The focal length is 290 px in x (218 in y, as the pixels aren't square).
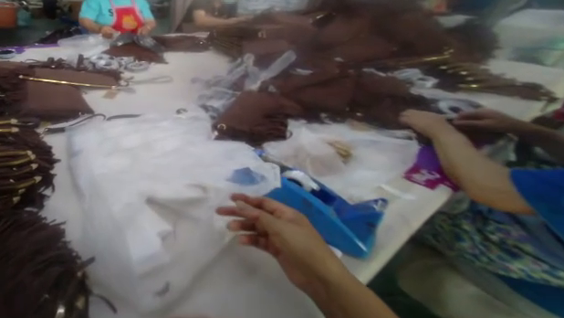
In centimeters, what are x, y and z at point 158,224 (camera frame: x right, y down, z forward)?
(-18.2, 14.0, 45.3)

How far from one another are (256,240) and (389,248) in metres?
0.261

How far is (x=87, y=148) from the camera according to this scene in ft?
1.594

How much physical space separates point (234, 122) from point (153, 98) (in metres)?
0.312

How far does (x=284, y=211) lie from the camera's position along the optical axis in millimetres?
427

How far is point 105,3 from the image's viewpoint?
1384 millimetres

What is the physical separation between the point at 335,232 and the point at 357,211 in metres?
0.051

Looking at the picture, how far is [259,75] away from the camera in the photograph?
972 mm

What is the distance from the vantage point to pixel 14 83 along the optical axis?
583 mm

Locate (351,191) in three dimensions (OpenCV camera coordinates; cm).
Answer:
(10.9, 7.0, 64.8)

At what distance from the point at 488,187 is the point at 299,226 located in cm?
49.7

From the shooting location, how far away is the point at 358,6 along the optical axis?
209.8cm

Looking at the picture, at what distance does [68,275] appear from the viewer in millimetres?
310

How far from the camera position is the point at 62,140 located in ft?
1.766

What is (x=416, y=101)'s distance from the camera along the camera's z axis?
3.548 ft

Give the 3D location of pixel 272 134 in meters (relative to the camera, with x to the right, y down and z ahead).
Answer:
(-0.018, -0.071, 0.718)
